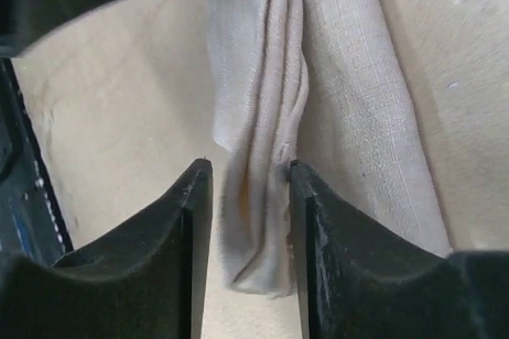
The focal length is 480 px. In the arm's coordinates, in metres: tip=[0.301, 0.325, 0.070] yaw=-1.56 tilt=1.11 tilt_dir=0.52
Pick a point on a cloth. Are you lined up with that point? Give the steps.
Cloth: at (358, 143)
Spot straight below the gripper: (350, 157)
Offset right in the picture ≈ 0.004 m
Offset up in the picture ≈ 0.006 m
Picture right, in the arm's axes = (cos(yaw), sin(yaw)) = (cos(-1.56), sin(-1.56)) = (0.011, -1.000)
Picture up, in the arm's axes = (-sin(yaw), cos(yaw)) = (1.000, 0.011)
Move = offset right · picture right + offset up · picture up = 0.004 · (0.011, -1.000) + 0.006 · (1.000, 0.011) = (0.006, -0.004) m
Target = tip + move = (0.301, 0.325) + (0.006, -0.004) = (0.307, 0.321) m
Distance to move = √(0.006² + (-0.004)²) = 0.007 m
Lined up (within 0.02 m)? 0.007 < 0.02, so yes
